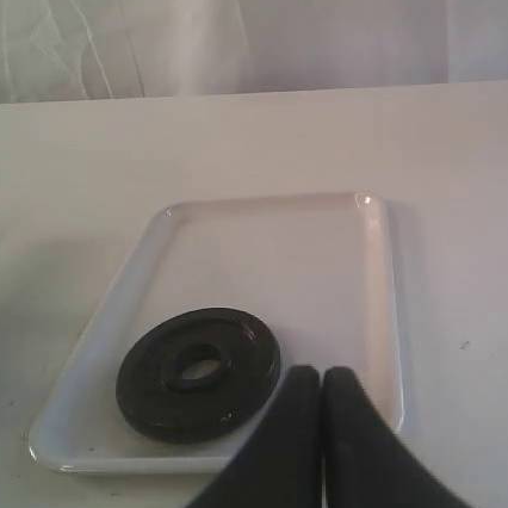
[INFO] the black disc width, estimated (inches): 3.5
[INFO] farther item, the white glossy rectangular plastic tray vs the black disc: white glossy rectangular plastic tray
